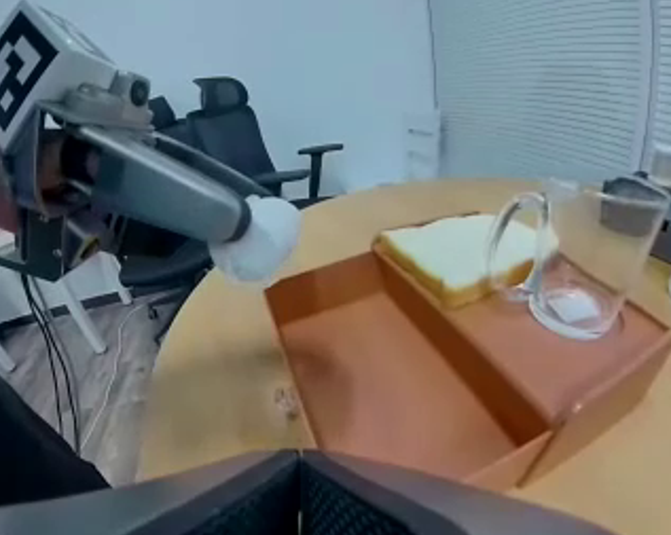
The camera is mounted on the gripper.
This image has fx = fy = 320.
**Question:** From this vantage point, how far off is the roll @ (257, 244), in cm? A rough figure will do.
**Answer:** approximately 16 cm

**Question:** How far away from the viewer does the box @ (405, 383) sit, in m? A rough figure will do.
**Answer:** approximately 0.25 m

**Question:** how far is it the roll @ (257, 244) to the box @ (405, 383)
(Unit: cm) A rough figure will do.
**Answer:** approximately 18 cm

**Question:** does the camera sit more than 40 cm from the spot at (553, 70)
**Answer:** yes

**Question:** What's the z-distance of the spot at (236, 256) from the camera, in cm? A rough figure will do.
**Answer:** approximately 15 cm

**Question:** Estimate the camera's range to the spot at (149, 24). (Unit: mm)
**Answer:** approximately 1308 mm

